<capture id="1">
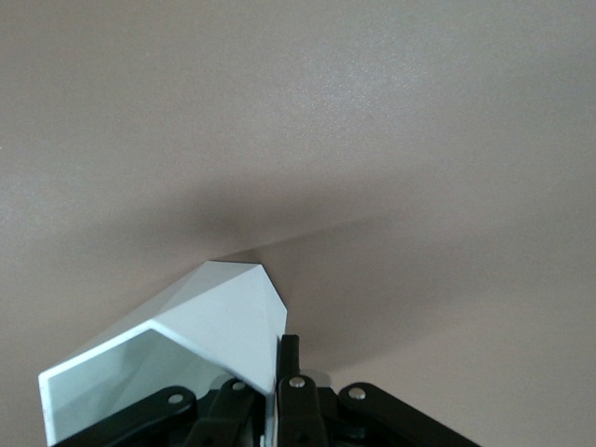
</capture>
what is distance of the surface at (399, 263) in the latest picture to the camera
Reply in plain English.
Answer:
Approximately 7.9 inches.
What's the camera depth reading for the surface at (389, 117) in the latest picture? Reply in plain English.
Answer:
It's about 7.3 inches away.
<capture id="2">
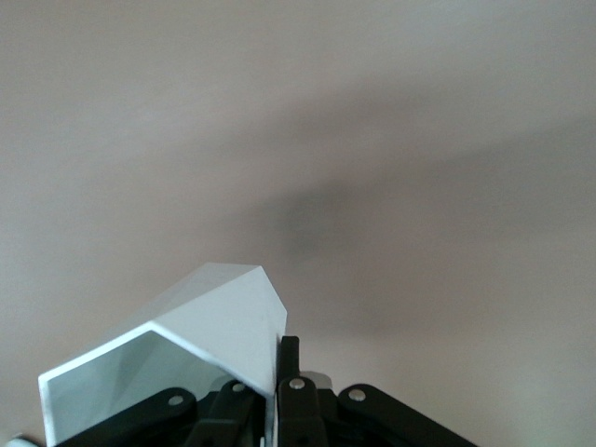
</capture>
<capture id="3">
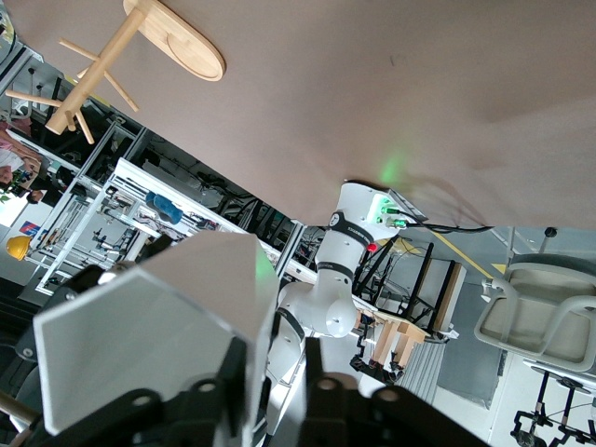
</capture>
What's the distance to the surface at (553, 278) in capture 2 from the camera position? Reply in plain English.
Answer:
Close to 12.5 inches.
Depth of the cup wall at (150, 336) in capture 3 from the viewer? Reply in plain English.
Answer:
It's 7.2 inches away.
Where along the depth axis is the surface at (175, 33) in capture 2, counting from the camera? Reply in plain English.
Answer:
Somewhere near 12.6 inches.
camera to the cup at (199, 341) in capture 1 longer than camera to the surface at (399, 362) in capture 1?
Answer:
no
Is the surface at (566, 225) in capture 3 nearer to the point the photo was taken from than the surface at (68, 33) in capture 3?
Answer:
yes
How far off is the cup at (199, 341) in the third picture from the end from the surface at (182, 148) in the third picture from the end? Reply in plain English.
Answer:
They're about 4.4 inches apart.
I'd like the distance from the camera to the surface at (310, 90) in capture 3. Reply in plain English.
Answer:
I'd say 27.2 inches.
